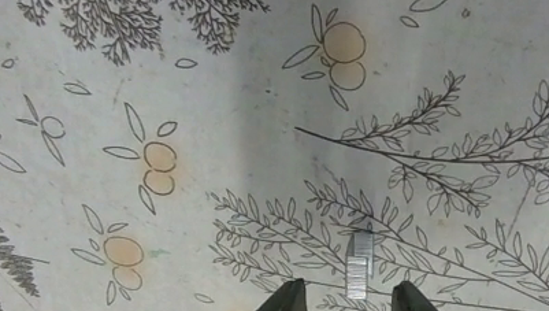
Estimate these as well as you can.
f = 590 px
- What is the Euclidean distance between the spot at column 453, row 229 and the spot at column 177, row 174? In m, please.
- 0.078 metres
- From where this photo was taken, how far away is the spot at column 333, row 299? In m, please.
- 0.174 metres
- Give an estimate of the distance between the spot at column 59, row 263 and the spot at column 249, row 233. In m, please.
- 0.067 metres
- Please tell me the depth of the spot at column 249, row 233 as seen from the camera. In m, please.
- 0.172 metres
